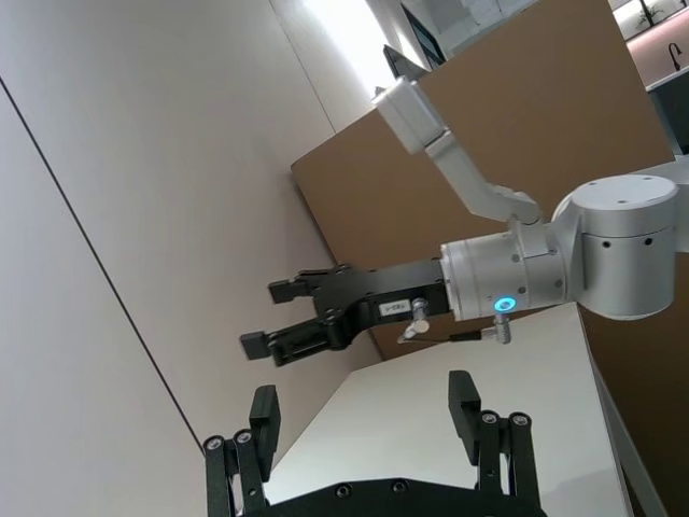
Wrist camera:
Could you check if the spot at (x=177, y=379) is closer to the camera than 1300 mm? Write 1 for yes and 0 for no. 1
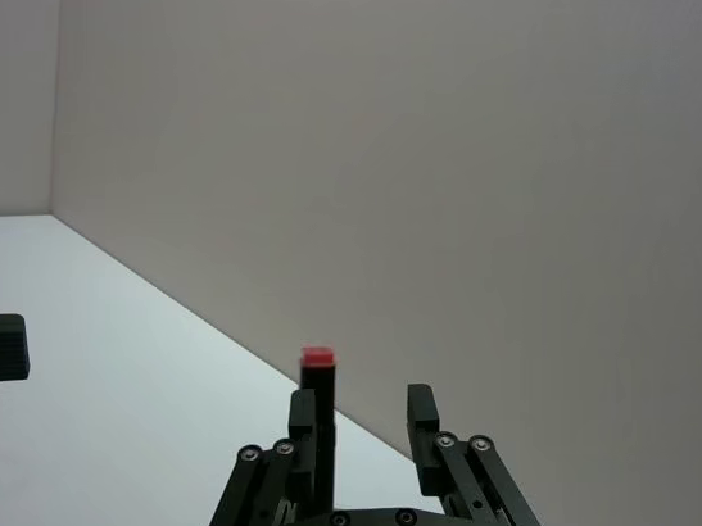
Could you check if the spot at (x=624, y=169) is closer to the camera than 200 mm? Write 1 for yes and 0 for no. 0
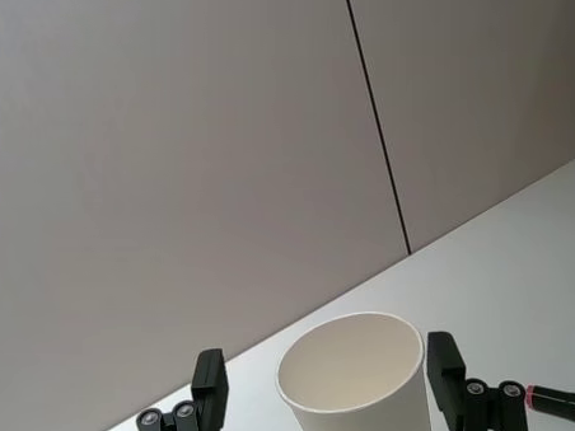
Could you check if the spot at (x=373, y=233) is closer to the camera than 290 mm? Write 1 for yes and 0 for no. 0
